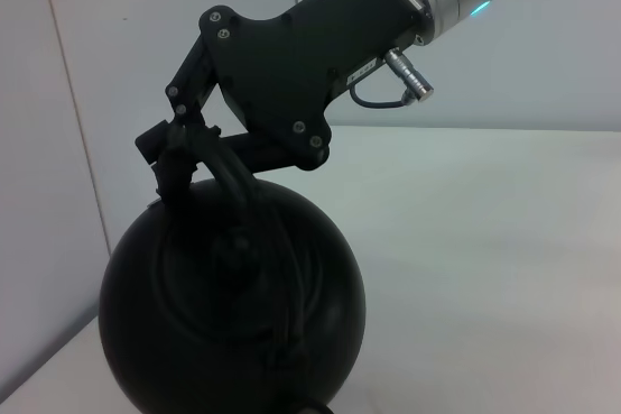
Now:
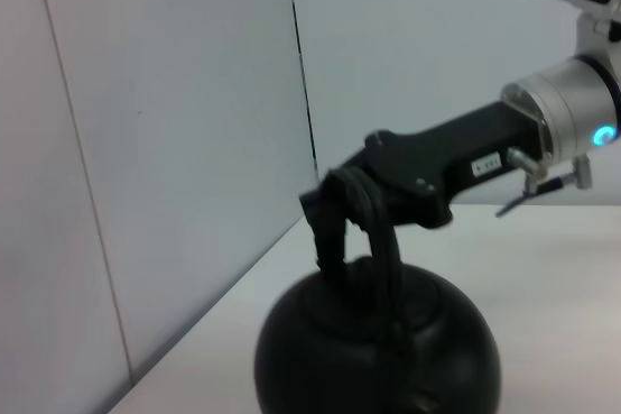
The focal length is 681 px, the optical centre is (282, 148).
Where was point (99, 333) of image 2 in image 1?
[83, 241]
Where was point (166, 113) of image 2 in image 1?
[152, 22]
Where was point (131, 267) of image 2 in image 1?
[116, 178]
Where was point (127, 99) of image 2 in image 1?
[111, 4]
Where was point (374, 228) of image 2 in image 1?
moved
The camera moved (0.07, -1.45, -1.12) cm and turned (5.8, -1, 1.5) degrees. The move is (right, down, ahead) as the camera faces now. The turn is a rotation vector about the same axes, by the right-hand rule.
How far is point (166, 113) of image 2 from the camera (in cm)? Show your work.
Same point in image 1: (152, 22)
Lens distortion: small
Corrected for the turn = (152, 22) rotated by (-5.8, 1, -1.5) degrees = (164, 96)
Disparity in y = 96 − 113 = -17 px
Pixels from centre = 96 − 148 = -52 px
Depth = (focal length × move down − pixels from centre × move ahead) ÷ disparity = (681 × (-1.45) − (-52) × (-1.12)) ÷ (-17) = (-987.45 − 58.24) ÷ (-17) = -1045.69 ÷ (-17) = 61.5 cm
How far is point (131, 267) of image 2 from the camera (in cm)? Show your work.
Same point in image 1: (116, 178)
Lens distortion: small
Corrected for the turn = (116, 178) rotated by (-5.8, 1, -1.5) degrees = (129, 252)
Disparity in y = 252 − 267 = -15 px
Pixels from centre = 252 − 148 = 104 px
Depth = (focal length × move down − pixels from centre × move ahead) ÷ disparity = (681 × (-1.45) − 104 × (-1.12)) ÷ (-15) = (-987.45 − (-116.48)) ÷ (-15) = -870.97 ÷ (-15) = 58.1 cm
